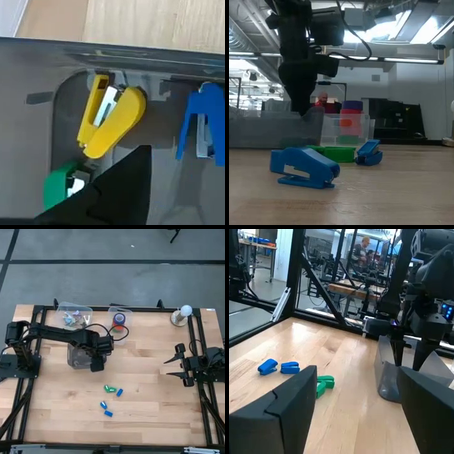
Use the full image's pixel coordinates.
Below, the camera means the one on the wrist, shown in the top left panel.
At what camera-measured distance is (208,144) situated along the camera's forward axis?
0.503 feet

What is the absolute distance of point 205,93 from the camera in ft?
0.492

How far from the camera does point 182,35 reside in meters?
0.156

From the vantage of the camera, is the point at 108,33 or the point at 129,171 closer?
the point at 129,171

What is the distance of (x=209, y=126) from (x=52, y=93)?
3.43 inches

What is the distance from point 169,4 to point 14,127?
0.360 ft

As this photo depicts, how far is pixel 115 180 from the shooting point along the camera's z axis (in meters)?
0.077

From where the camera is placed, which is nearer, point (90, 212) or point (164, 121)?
point (90, 212)

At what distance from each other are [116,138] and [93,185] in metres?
0.085

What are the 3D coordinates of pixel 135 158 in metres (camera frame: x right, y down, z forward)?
(0.007, 0.014, 0.091)

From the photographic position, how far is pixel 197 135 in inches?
6.26

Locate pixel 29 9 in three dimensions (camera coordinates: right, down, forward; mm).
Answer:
(-44, -56, 174)

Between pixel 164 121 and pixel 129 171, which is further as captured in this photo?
pixel 164 121

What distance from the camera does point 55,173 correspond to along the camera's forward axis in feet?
0.565

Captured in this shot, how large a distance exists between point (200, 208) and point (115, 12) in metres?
0.116

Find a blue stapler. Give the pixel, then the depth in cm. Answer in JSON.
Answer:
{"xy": [205, 121], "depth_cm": 15.1}

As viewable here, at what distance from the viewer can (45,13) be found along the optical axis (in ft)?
0.566

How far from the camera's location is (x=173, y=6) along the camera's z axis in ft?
0.510
